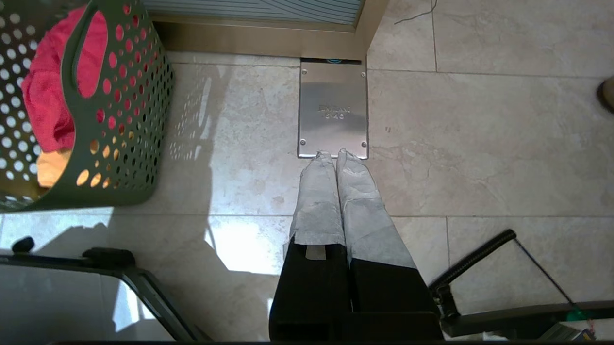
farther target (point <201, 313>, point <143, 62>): Point <201, 313>
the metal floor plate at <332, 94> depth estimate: 720 mm
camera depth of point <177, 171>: 682 mm
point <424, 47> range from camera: 752 mm
